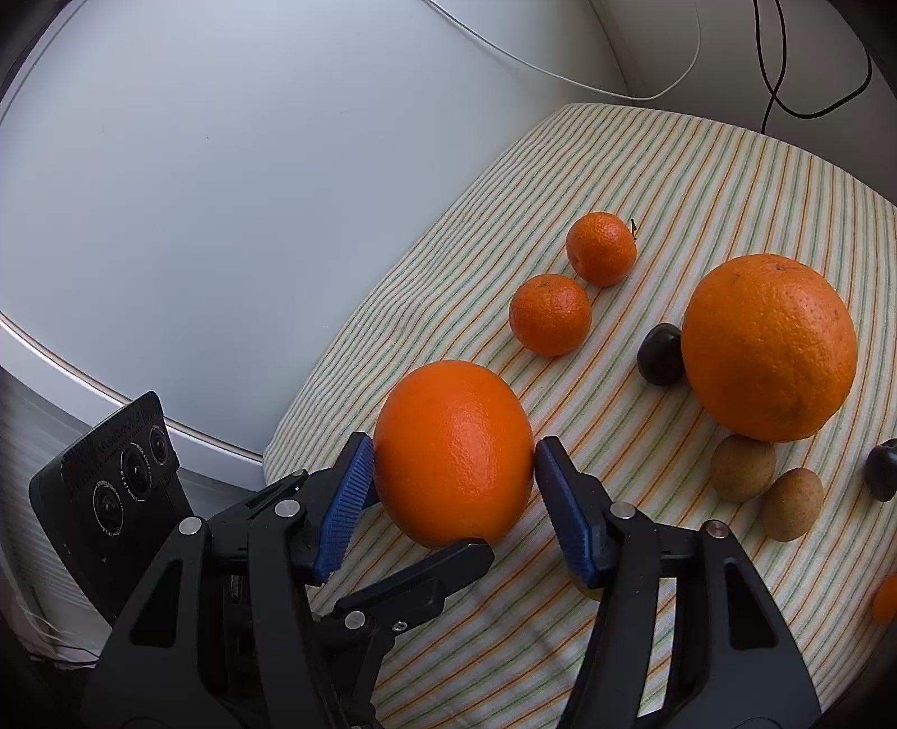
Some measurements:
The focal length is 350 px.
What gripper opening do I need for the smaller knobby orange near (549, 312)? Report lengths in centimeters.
3.6
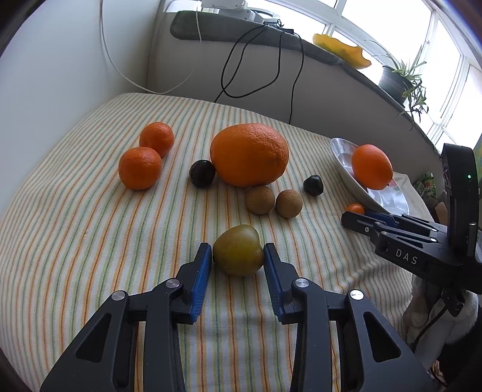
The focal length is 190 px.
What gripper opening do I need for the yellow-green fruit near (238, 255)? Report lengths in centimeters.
3.0
